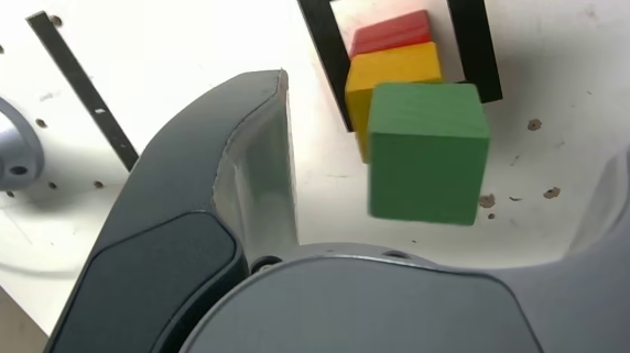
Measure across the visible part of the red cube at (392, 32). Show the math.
True size ≈ 4.2 cm
Edge pixels: (352, 41), (430, 24)
Size in pixels = sqrt((430 - 352)^2 + (41 - 24)^2) = 80 px
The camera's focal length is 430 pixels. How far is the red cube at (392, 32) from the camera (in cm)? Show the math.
Distance from the camera = focal length * true size / size in pixels = 430 * 4.2 / 80 = 22.6 cm
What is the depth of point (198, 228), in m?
0.071
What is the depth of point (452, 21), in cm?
23.9
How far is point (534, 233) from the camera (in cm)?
29.9
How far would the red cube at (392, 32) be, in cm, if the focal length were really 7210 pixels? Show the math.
Distance from the camera = focal length * true size / size in pixels = 7210 * 4.2 / 80 = 378.5 cm
